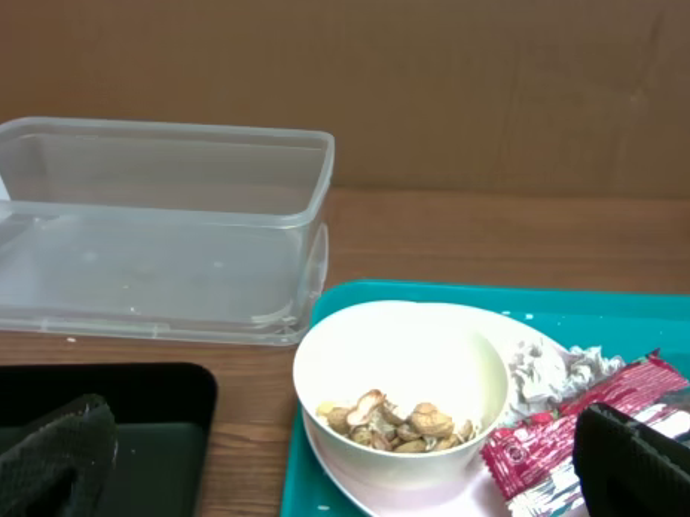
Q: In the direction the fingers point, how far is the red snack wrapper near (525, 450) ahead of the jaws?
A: 0.095 m
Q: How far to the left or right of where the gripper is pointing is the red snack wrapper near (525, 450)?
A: 0.087 m right
